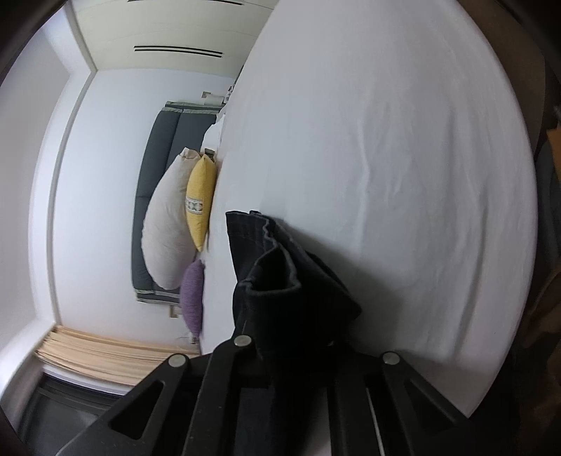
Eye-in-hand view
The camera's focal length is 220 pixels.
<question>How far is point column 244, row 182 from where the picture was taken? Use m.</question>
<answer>0.372 m</answer>
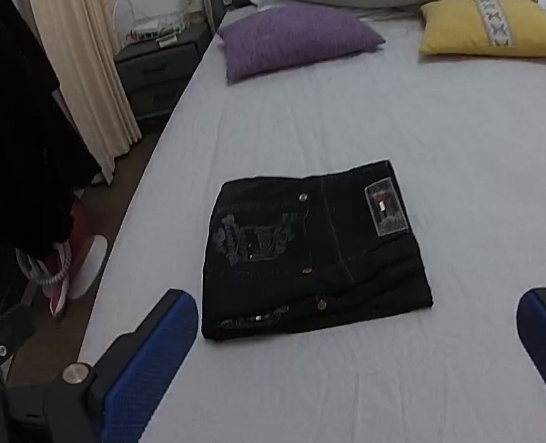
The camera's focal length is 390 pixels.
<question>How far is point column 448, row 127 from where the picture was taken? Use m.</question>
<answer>0.635 m</answer>
